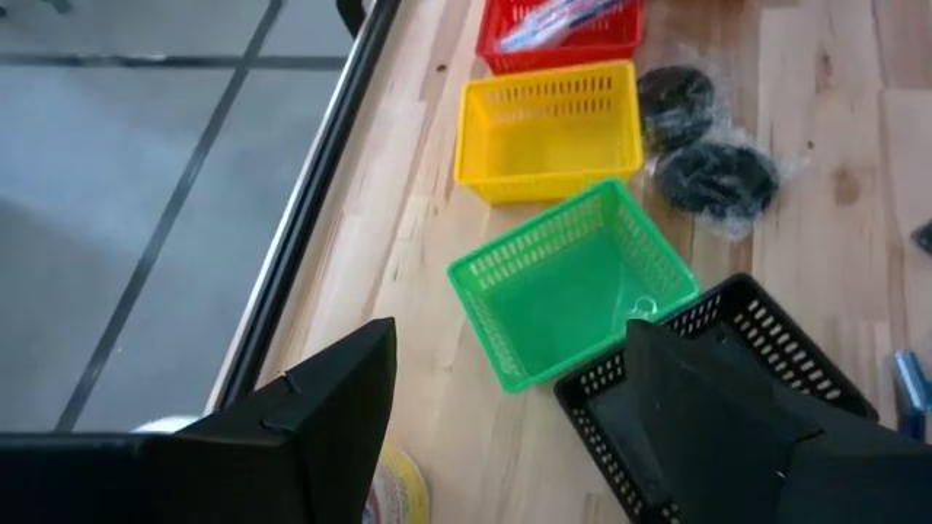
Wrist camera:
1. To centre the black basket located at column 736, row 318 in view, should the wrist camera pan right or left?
Right.
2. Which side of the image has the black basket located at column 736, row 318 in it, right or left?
Right.
